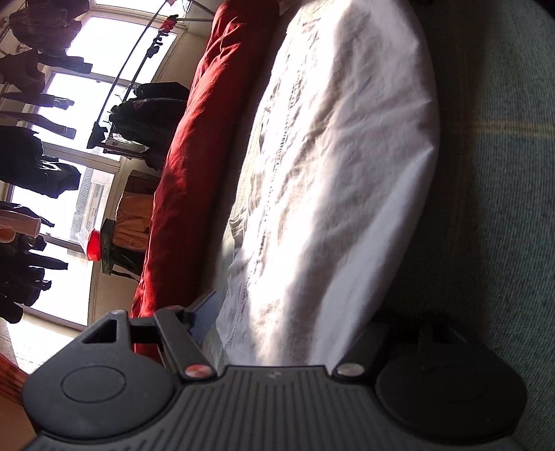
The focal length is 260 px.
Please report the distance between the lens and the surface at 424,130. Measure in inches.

Around 4 in.

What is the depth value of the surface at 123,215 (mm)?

Around 1446 mm.

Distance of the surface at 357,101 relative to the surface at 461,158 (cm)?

~10 cm

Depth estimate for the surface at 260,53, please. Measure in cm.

Depth: 54 cm.

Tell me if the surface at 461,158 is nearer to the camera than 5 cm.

no

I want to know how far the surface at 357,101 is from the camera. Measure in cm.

About 16 cm from the camera.

